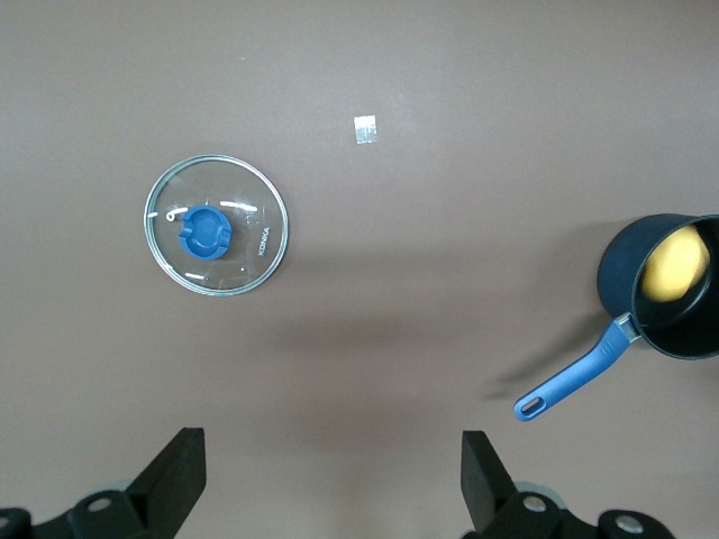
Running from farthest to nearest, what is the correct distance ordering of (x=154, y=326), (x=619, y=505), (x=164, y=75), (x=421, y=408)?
1. (x=619, y=505)
2. (x=421, y=408)
3. (x=154, y=326)
4. (x=164, y=75)

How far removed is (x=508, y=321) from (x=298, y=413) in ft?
1.019

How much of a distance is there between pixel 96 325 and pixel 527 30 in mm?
639

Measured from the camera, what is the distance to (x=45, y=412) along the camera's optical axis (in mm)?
585

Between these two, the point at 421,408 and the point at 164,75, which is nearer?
the point at 164,75

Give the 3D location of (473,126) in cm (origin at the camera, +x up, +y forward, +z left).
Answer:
(17.6, 51.7, -13.2)

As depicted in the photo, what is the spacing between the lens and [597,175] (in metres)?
0.535

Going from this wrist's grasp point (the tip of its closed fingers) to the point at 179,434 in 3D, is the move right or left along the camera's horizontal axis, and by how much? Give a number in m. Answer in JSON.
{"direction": "left", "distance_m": 0.050}

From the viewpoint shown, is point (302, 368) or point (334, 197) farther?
point (302, 368)

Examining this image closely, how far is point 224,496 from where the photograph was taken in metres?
0.625

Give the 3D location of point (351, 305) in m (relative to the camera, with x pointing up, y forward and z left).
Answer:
(-0.041, 0.564, 0.015)

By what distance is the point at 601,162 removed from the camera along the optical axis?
0.531 m

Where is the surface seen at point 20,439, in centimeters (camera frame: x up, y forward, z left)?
(-22.7, 59.3, 47.0)

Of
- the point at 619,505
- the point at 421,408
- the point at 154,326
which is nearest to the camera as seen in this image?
the point at 154,326

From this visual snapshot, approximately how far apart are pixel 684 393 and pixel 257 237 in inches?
24.55

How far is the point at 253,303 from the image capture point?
1.836 ft

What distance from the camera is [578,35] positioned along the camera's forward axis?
19.57 inches

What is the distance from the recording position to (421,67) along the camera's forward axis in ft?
1.641

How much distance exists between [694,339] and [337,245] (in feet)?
1.491

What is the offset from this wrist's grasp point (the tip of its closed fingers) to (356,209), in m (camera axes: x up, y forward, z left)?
(0.142, 0.371, -0.003)

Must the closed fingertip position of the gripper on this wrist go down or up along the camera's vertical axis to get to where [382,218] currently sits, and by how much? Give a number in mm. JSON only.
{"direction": "up", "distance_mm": 131}

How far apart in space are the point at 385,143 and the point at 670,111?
13.60 inches

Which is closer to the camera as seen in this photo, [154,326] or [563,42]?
[563,42]

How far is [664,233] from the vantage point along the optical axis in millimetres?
473

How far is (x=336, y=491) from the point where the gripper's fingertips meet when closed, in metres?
0.530

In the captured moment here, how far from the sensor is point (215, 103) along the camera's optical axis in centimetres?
50.1

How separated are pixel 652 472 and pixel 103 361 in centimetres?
78.9
